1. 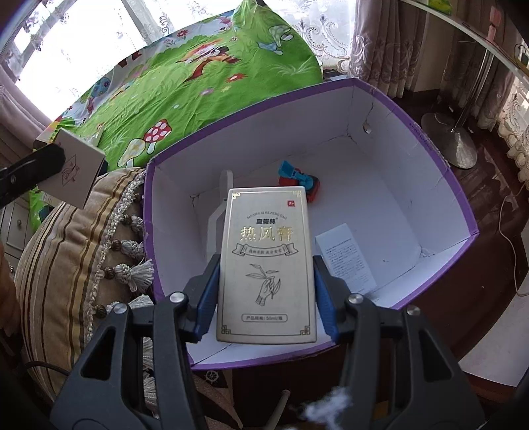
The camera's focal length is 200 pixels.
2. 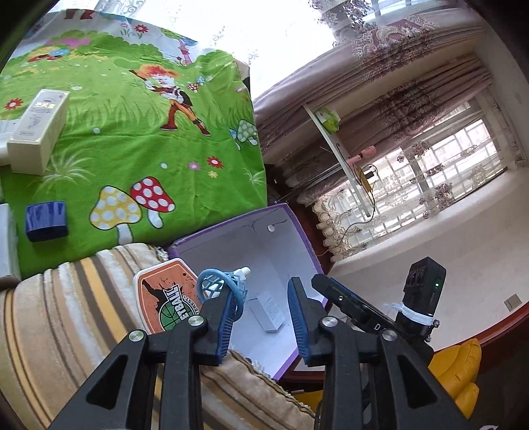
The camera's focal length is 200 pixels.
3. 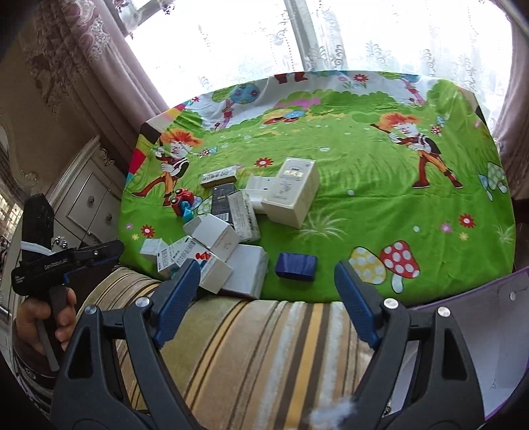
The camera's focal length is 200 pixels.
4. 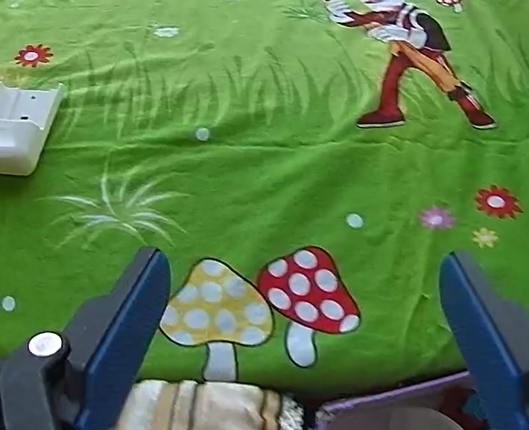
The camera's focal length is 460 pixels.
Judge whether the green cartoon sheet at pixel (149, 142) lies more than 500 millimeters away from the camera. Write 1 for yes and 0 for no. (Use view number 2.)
0

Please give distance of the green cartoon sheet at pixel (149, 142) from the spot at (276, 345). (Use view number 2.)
412 millimeters or so.

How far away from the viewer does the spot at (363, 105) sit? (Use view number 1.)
235 millimeters.

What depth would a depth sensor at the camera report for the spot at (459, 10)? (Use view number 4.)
It's 401 millimeters away.

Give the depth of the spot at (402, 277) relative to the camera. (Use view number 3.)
It's 205 millimeters away.

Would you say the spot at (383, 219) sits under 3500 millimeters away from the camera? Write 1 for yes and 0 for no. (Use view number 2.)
1

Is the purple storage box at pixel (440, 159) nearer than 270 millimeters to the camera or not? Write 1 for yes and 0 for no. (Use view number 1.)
1

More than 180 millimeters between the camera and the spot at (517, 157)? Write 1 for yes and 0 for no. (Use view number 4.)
1

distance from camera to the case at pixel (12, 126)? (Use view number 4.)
288 millimeters.

